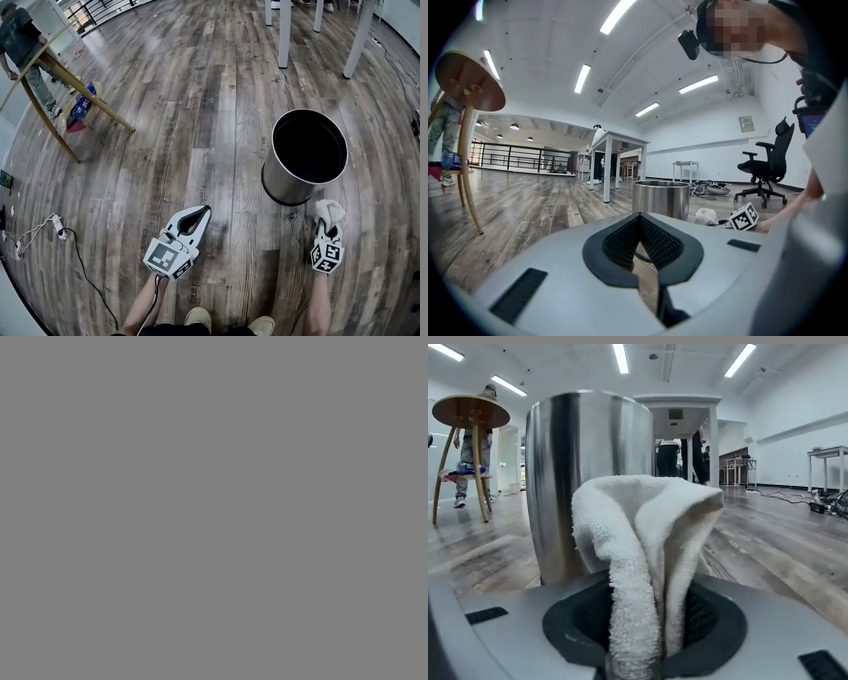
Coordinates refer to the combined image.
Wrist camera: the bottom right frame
**Hey, which is nearer the camera, the spot at pixel (517, 458) or the bin wall at (570, 471)?**
bin wall at (570, 471)

**Taking depth into account, what's the distance between the bin wall at (570, 471) and the spot at pixel (770, 467) in feet? Just the number.**
17.0

**Who's farther from the camera here, the spot at pixel (655, 369) or the spot at pixel (759, 452)?**
spot at pixel (759, 452)

**Am I right that the spot at pixel (684, 409) is closer to the camera than the spot at pixel (653, 388), or not? Return a boolean.**
True

**Tell me the depth offset from the spot at pixel (668, 451) to the spot at pixel (770, 467). Measure in feet. Just the number.**
3.2

**Measure how far the spot at pixel (653, 388) and the spot at pixel (684, 409) are from each other. Measure in feet. Just the number.**
13.7

